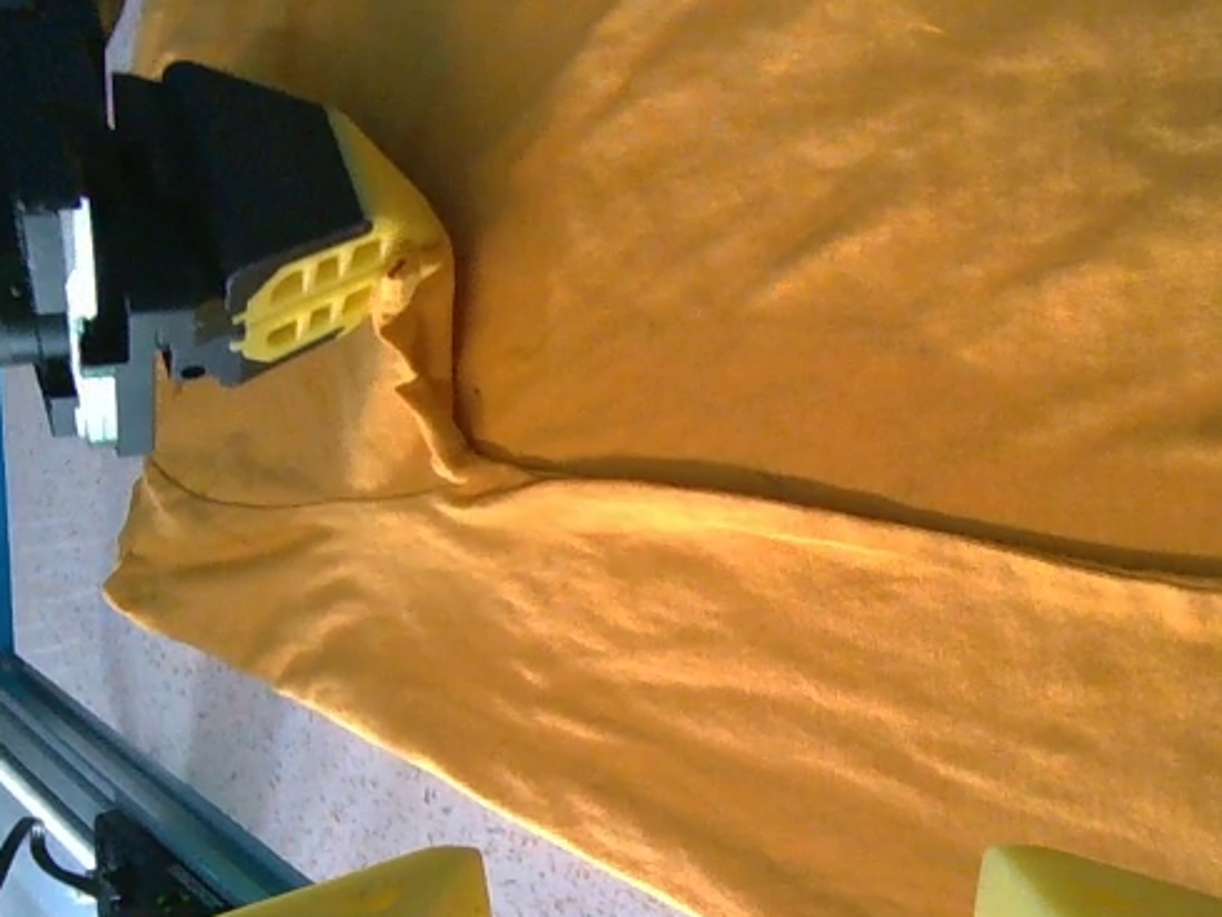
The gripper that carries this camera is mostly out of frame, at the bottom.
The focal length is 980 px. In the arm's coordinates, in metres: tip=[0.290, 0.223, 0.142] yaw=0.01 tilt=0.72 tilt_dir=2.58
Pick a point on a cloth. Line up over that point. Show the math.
Cloth: at (938, 433)
Going straight down, the gripper lands at: (1112, 648)
Gap right in the picture ≈ -0.037 m
Gap up in the picture ≈ 0.043 m
Picture right, in the arm's axes = (cos(yaw), sin(yaw)) = (cos(0.01), sin(0.01)) = (1.000, 0.010)
Picture up, in the arm's axes = (-sin(yaw), cos(yaw)) = (-0.010, 1.000)
Move = gap right × picture right + gap up × picture up = -0.037 × (1.000, 0.010) + 0.043 × (-0.010, 1.000) = (-0.037, 0.043) m
Target = tip + move = (0.290, 0.223) + (-0.037, 0.043) = (0.253, 0.266) m
Length of the move = √((-0.037)² + 0.043²) = 0.057 m
Lined up already (within 0.02 m)? 0.057 ≥ 0.02, so no
